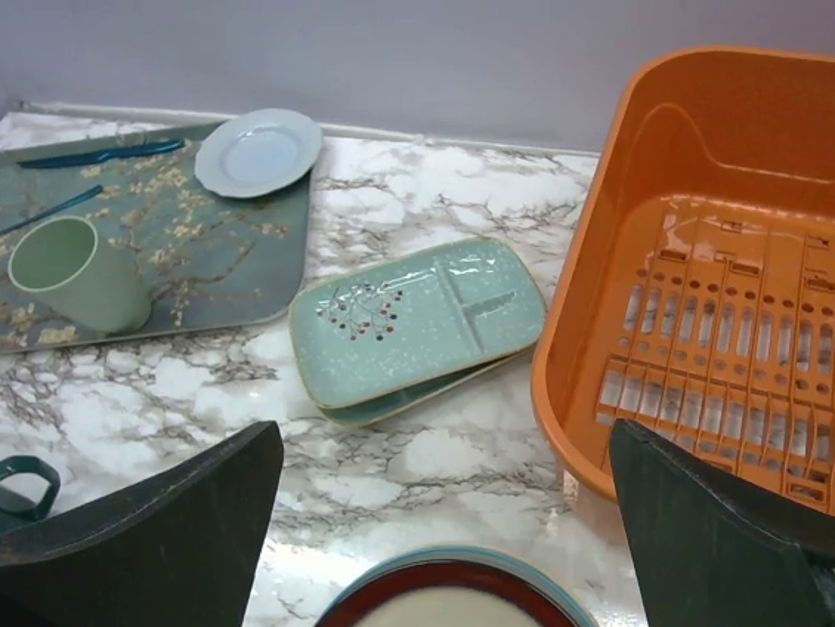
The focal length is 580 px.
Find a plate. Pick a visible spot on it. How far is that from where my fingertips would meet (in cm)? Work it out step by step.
Where the fingertips would meet: pixel (442, 435), depth ≈ 14.9 cm
Plate: pixel (260, 151), depth ≈ 67.9 cm
Forward = object depth - fingertip depth = 67.9 - 14.9 = 53.0 cm
Right of the fingertips ≈ -23.6 cm
Down from the fingertips ≈ -26.3 cm
Total distance = sqrt(forward^2 + right^2 + down^2) = sqrt(53.0^2 + (-23.6)^2 + (-26.3)^2) = 63.7 cm
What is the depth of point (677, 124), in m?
0.499
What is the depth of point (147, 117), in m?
0.767
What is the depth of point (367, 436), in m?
0.500
